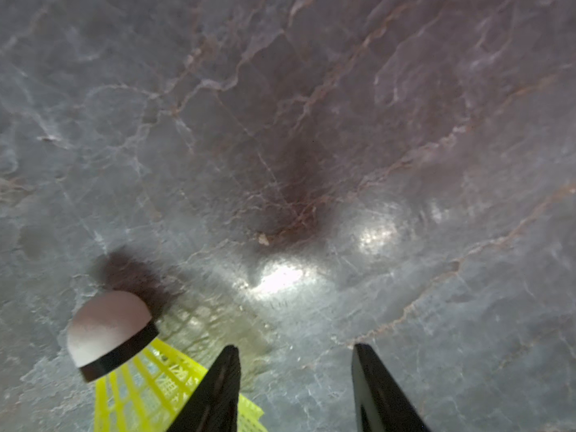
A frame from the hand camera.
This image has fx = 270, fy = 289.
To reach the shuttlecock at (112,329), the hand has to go left.
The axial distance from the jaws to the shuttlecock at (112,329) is 0.8 centimeters.
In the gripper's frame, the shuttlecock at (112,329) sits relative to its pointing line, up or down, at 0.5 centimeters up.
